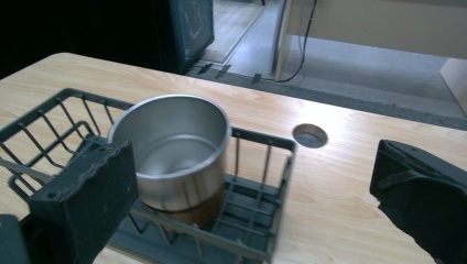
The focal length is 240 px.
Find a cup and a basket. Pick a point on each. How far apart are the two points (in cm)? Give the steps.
Cup: pixel (173, 151), depth ≈ 20.3 cm
Basket: pixel (259, 220), depth ≈ 21.9 cm
Difference across the image ≈ 9.9 cm
Depth difference = 21.9 - 20.3 = 1.6 cm
Total distance = sqrt(difference across the image^2 + depth difference^2) = sqrt(9.9^2 + 1.6^2) = 10.0 cm
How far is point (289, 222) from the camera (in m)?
0.246
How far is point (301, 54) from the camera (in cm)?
200.4
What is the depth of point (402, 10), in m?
1.222
